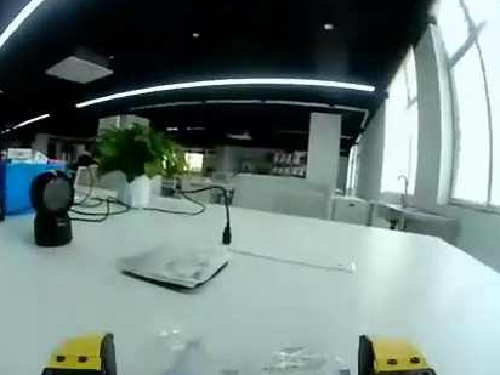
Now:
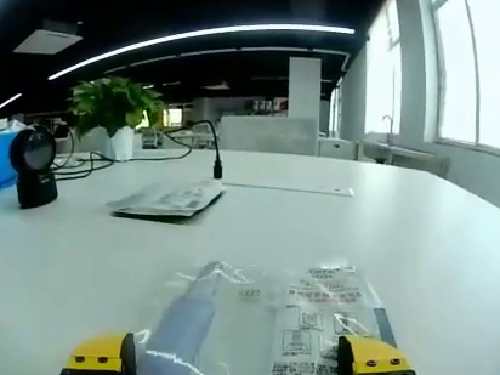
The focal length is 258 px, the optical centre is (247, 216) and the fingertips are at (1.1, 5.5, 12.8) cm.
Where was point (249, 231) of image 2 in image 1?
[244, 308]
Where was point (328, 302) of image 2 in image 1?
[296, 372]
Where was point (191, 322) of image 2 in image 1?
out of view
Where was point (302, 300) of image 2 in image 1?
[274, 373]
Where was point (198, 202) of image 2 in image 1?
[201, 273]
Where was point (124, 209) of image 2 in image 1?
[132, 269]
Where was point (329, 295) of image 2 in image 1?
[297, 366]
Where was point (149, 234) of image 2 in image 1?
[152, 300]
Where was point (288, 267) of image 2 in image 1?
[271, 348]
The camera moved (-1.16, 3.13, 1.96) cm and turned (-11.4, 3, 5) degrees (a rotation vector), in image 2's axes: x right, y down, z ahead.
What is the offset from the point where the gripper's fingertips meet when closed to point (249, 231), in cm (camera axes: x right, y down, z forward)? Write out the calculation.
Same point in image 1: (244, 308)
Lens distortion: too large to triangulate
Depth by eye ≈ 26.8 cm
Right of the camera = (x - centre x) × depth / focal length = (249 - 247) × 26.8 / 258 = 0.2 cm
Down from the camera = (y - centre y) × depth / focal length = (231 - 216) × 26.8 / 258 = 1.6 cm
From the fingertips = (right, down, depth) - fingertips = (0.2, 1.6, 26.8) - (1.1, 5.5, 12.8) = (-0.9, -3.9, 14.0) cm
Between the fingers? no
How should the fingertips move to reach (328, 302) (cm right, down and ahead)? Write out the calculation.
Same point in image 1: (296, 372)
Lens distortion: too large to triangulate
Depth by eye ≈ 15.4 cm
Right of the camera ≈ 5.2 cm
Down from the camera ≈ 5.6 cm
From the fingertips = (right, down, depth) - fingertips = (5.2, 5.6, 15.4) - (1.1, 5.5, 12.8) = (4.1, 0.1, 2.6) cm
Between the fingers? no
